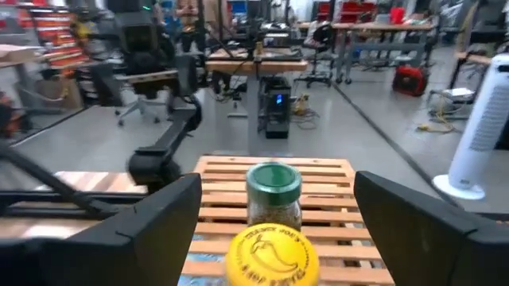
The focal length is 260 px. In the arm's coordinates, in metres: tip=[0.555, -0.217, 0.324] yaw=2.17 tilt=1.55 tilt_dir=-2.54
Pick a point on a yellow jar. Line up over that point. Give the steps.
Yellow jar: at (271, 255)
Spot straight below the gripper: (271, 267)
Offset right in the picture ~ 0.000 m
Offset up in the picture ~ 0.006 m
Picture right, in the arm's axes = (cos(yaw), sin(yaw)) = (cos(2.17), sin(2.17)) = (-0.564, 0.826)
Picture up, in the arm's axes = (-sin(yaw), cos(yaw)) = (-0.826, -0.564)
Move = offset right * picture right + offset up * picture up = 0.000 * (-0.564, 0.826) + 0.006 * (-0.826, -0.564) = (-0.005, -0.003) m
Goal = tip + move = (0.555, -0.217) + (-0.005, -0.003) = (0.550, -0.220) m
Length of the move = sqrt((-0.005)**2 + (-0.003)**2) = 0.006 m
Lined up before the move (within 0.02 m)? 0.006 < 0.02, so yes
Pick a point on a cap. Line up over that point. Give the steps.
Cap: at (273, 178)
Spot straight below the gripper: (271, 267)
Offset right in the picture ~ 0.007 m
Offset up in the picture ~ 0.081 m
Picture right, in the arm's axes = (cos(yaw), sin(yaw)) = (cos(2.17), sin(2.17)) = (-0.564, 0.826)
Picture up, in the arm's axes = (-sin(yaw), cos(yaw)) = (-0.826, -0.564)
Move = offset right * picture right + offset up * picture up = 0.007 * (-0.564, 0.826) + 0.081 * (-0.826, -0.564) = (-0.071, -0.040) m
Goal = tip + move = (0.555, -0.217) + (-0.071, -0.040) = (0.484, -0.257) m
Length of the move = sqrt((-0.071)**2 + (-0.040)**2) = 0.081 m
Lined up before the move (within 0.02 m)? 0.081 >= 0.02, so no
